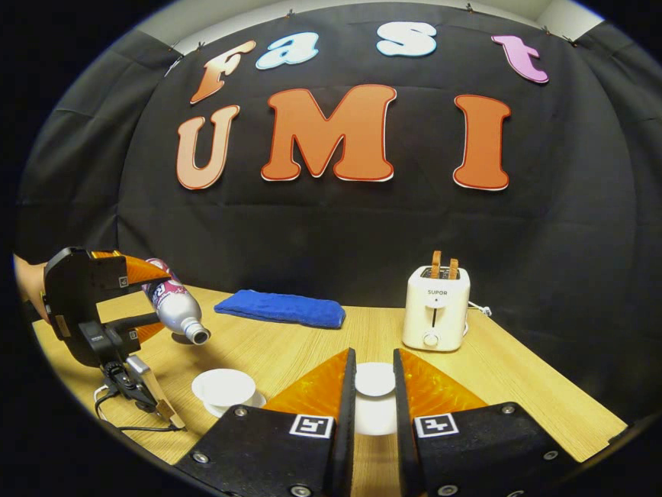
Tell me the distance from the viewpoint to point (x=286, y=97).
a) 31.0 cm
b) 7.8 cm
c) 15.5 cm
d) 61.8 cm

d

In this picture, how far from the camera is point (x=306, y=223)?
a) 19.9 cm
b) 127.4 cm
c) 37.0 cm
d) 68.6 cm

d

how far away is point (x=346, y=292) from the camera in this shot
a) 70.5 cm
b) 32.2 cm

a

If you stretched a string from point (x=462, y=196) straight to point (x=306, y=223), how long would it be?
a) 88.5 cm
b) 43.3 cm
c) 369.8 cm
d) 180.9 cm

b

